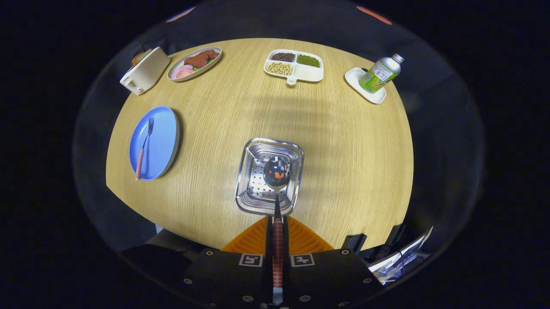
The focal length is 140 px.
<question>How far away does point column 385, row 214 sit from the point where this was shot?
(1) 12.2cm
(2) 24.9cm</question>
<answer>(2)</answer>
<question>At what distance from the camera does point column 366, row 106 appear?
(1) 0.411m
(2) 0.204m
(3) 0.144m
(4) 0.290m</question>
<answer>(4)</answer>
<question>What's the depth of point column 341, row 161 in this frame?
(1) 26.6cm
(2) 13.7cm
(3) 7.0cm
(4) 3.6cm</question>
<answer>(1)</answer>
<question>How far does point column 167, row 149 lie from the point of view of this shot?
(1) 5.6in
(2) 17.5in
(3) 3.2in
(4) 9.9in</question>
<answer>(4)</answer>
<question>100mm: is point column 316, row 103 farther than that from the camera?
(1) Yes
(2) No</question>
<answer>(1)</answer>
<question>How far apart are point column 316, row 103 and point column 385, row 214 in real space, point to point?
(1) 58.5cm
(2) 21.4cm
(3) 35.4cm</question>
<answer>(3)</answer>
